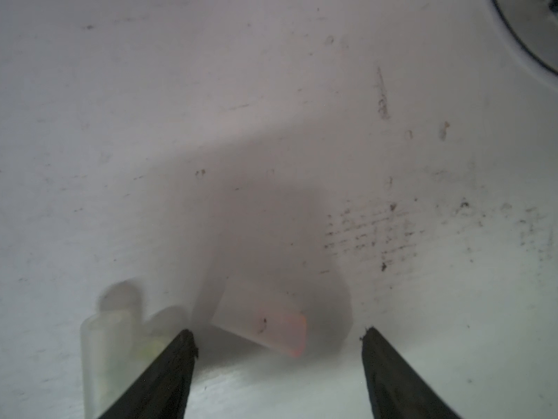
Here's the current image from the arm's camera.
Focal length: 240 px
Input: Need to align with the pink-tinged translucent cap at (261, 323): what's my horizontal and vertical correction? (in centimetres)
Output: left: 0.7; up: 0.0
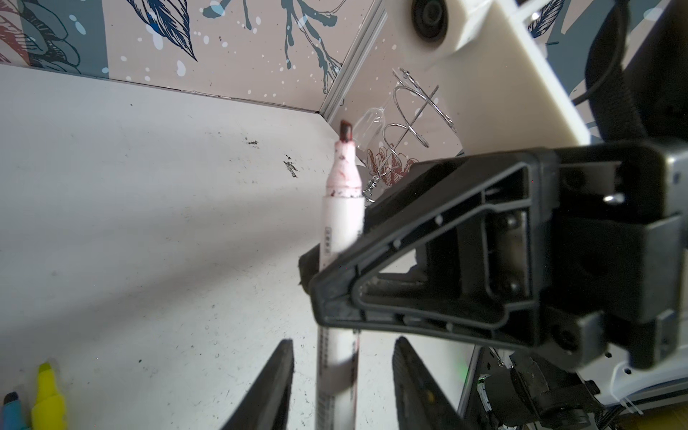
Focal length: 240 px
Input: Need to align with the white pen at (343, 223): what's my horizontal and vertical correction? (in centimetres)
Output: right: 0.1; up: 4.7
